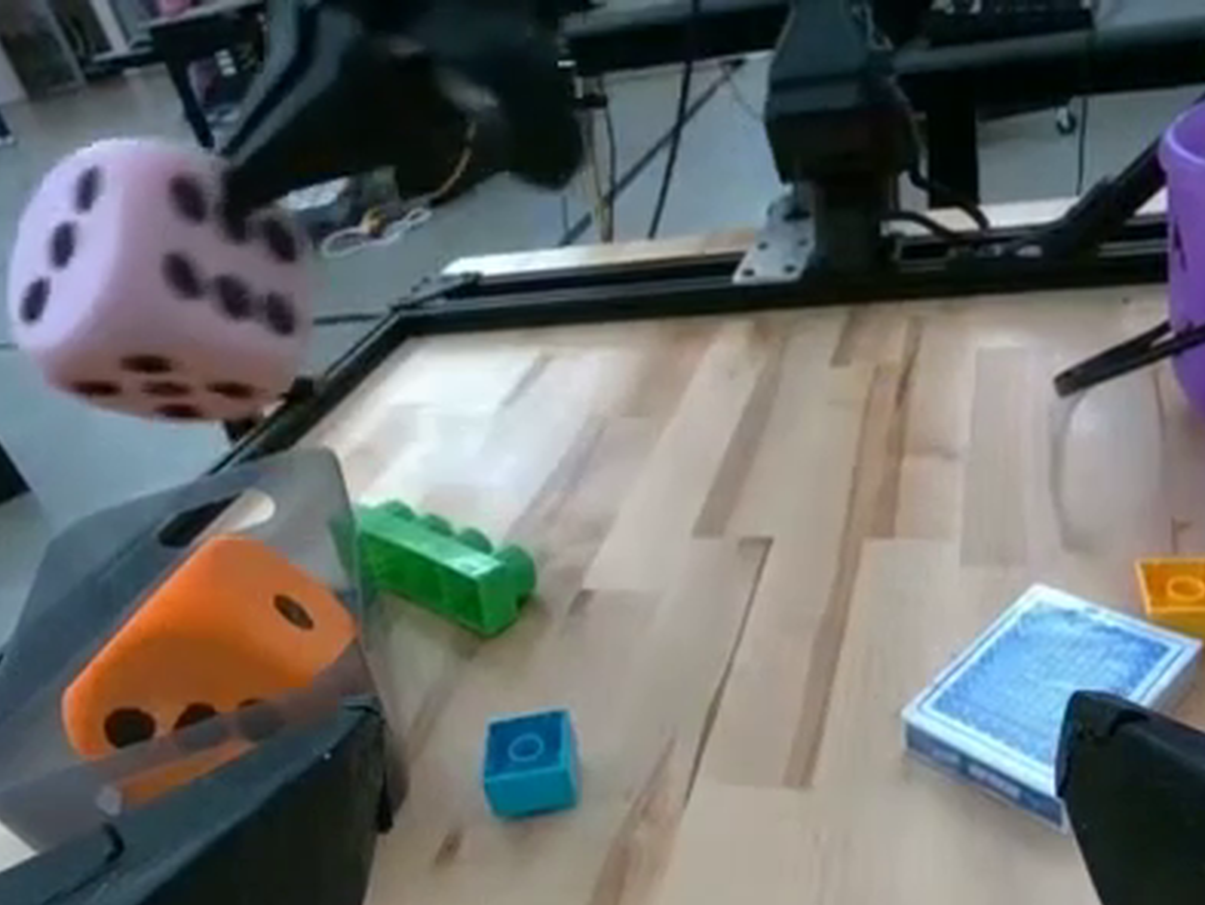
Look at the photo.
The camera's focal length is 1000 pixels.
1. The small blue brick at <531, 740> — how wide is it in reality? Give it in cm. Use a full sentence.
The breadth of the small blue brick at <531, 740> is about 3.6 cm.
2. How far off is the pink die at <157, 289> from whoever took this picture? Give it in cm. Use a full sentence.
The z-distance from the camera to the pink die at <157, 289> is 33.1 cm.
3. I'd like the distance from the camera to the small blue brick at <531, 740>. Give it in cm. Use a full sentence.
The small blue brick at <531, 740> appears at a camera distance of 37.3 cm.
